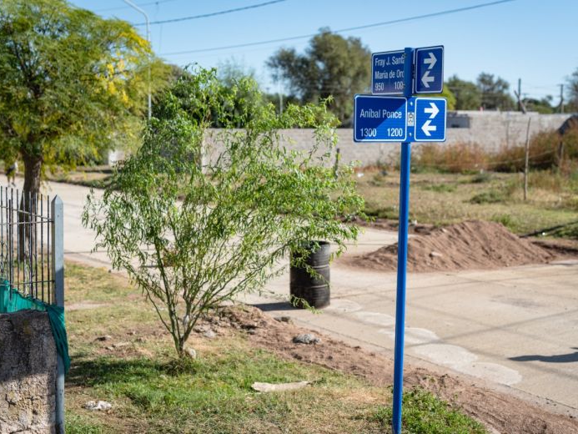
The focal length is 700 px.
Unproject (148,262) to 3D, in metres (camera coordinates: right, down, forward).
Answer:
(-2.80, 0.91, 14.10)

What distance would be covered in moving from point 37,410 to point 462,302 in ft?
24.7

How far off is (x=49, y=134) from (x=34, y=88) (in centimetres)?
80

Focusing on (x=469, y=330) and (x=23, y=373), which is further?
(x=469, y=330)

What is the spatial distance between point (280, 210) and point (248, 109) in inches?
42.3

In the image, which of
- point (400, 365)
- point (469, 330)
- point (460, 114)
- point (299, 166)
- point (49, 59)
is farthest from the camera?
point (460, 114)

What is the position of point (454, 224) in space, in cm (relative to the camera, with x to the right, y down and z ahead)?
(379, 18, 1601)

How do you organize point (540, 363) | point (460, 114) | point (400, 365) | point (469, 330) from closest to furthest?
1. point (400, 365)
2. point (540, 363)
3. point (469, 330)
4. point (460, 114)

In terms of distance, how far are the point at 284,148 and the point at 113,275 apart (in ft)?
23.4

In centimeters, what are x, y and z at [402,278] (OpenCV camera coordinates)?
(85, 46, 525)

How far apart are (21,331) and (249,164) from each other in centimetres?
261

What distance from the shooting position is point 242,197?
6.81 meters

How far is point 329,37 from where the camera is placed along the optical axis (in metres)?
57.4

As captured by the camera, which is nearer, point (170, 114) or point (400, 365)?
point (400, 365)

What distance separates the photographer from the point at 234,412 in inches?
237

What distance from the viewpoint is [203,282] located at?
7249mm

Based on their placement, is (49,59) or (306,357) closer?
(306,357)

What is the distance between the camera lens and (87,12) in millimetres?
11850

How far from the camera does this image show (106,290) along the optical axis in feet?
37.9

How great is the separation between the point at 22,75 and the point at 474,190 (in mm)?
18961

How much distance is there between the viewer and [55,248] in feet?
18.7

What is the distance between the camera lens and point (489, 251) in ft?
49.9

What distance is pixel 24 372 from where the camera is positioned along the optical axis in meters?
5.41
